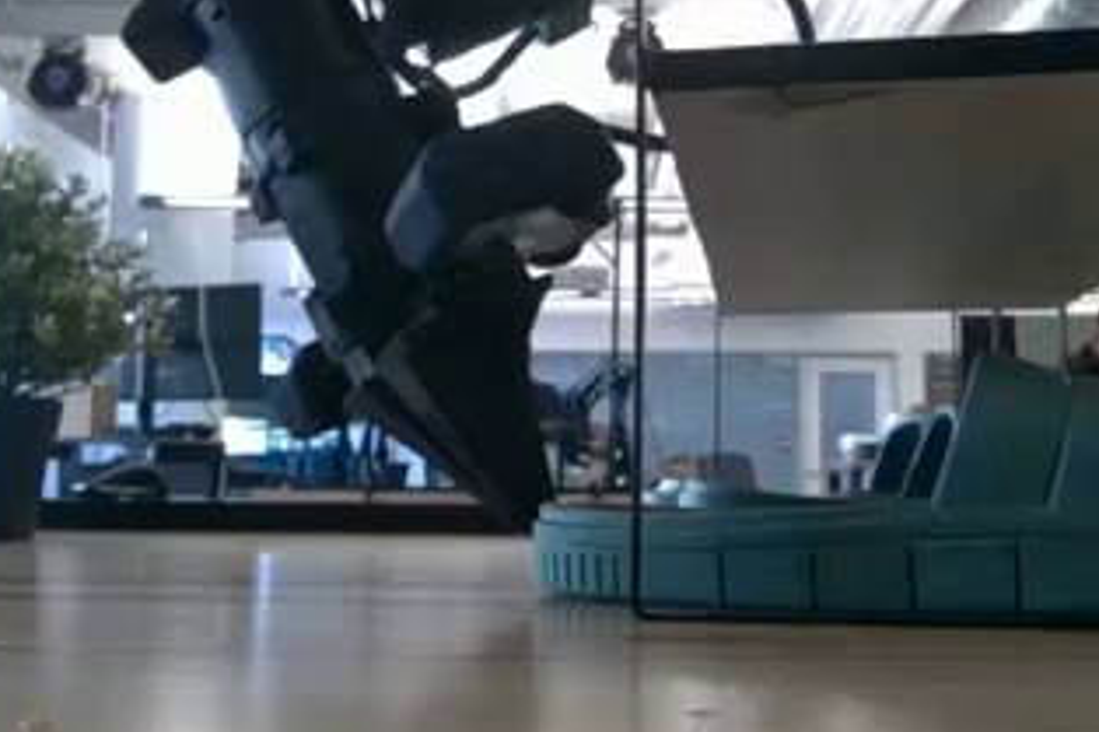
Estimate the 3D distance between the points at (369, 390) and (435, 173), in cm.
10.3
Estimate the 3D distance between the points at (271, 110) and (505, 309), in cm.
10.1
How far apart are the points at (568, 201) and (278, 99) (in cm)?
11.7
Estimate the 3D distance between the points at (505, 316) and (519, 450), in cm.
4.4
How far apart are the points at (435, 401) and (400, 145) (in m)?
0.084
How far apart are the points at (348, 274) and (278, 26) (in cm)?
8.4
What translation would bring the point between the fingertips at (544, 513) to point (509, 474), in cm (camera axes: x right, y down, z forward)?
-1.1, -1.4, -1.1
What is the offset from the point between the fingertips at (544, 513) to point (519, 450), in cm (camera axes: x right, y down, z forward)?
-0.8, -2.2, -0.8
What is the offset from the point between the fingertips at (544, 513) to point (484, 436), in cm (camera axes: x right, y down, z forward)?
-1.9, -2.7, -1.5
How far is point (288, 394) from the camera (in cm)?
43.8
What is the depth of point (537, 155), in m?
0.313
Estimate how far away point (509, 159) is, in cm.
30.8
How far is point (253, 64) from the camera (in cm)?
37.2
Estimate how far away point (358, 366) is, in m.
0.402
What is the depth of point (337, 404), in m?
0.457
